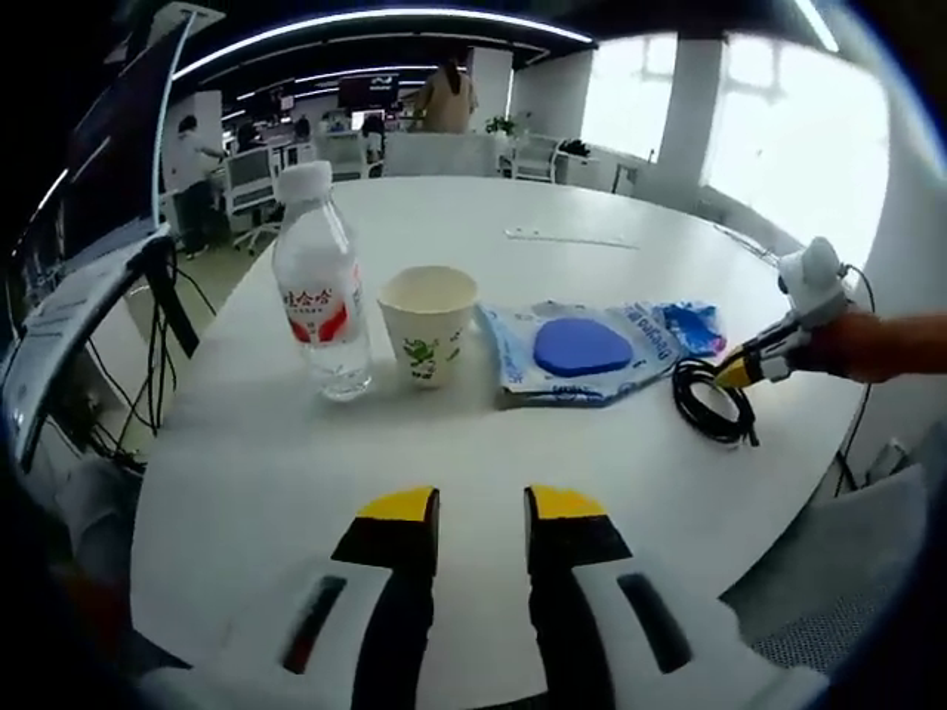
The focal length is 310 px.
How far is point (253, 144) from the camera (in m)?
1.678
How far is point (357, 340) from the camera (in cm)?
20.8
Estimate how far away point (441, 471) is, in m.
0.201
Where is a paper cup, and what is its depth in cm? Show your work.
Location: (429, 302)
Endpoints: (427, 266), (427, 386)
Span in the image = 386 - 266 = 120 px
Actual span ≈ 9.6 cm
Depth = focal length * actual span / span in the image = 310 * 9.6 / 120 = 24.8 cm
